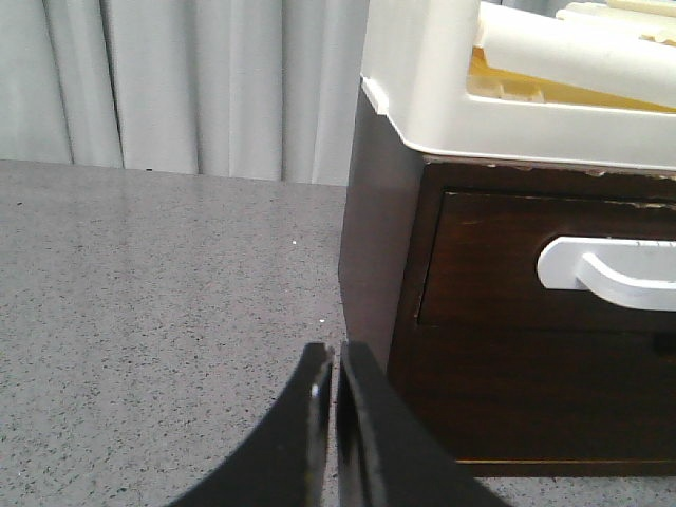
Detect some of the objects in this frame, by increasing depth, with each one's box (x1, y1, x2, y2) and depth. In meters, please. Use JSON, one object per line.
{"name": "dark brown wooden cabinet", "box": [340, 96, 676, 475], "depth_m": 0.303}
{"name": "white curtain", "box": [0, 0, 368, 184], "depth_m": 0.711}

